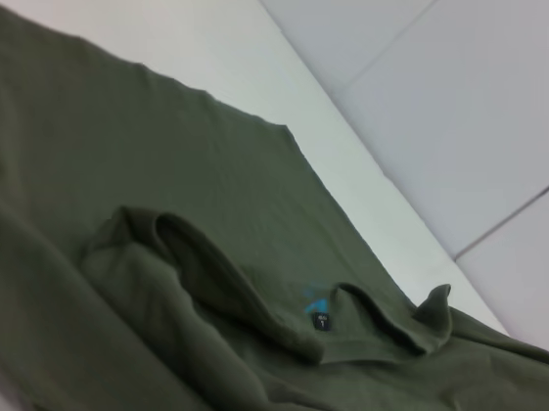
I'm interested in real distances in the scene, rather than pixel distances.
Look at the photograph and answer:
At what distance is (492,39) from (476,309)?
0.45 metres

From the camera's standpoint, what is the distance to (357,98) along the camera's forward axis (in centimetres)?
111.8

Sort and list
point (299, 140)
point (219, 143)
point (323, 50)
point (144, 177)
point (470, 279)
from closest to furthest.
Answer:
1. point (144, 177)
2. point (219, 143)
3. point (299, 140)
4. point (470, 279)
5. point (323, 50)

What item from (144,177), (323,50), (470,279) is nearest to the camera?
(144,177)

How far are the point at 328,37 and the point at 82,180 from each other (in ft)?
2.98

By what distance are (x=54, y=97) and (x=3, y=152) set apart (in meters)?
0.09

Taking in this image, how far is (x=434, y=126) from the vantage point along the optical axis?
102.6cm

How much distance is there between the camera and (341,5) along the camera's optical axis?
1.17 metres

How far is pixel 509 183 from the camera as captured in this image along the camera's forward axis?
0.94 meters

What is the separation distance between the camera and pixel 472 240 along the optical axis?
3.150ft

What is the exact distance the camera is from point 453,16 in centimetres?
103.5

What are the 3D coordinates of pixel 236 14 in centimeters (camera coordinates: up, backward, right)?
(32.8, -102.4, -6.5)

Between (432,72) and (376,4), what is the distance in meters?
0.19

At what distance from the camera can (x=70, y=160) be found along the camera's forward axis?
0.35m

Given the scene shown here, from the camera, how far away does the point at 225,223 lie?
44.7cm

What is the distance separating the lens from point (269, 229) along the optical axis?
498 millimetres

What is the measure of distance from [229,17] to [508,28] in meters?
0.45

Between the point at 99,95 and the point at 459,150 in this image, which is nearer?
the point at 99,95

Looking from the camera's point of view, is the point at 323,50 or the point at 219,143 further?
the point at 323,50

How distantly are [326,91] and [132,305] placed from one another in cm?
91.9

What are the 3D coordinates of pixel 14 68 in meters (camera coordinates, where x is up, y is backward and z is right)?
(0.086, -0.375, -0.164)

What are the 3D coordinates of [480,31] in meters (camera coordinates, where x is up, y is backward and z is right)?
(0.288, -1.003, 0.341)

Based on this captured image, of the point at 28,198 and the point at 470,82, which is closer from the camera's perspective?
the point at 28,198
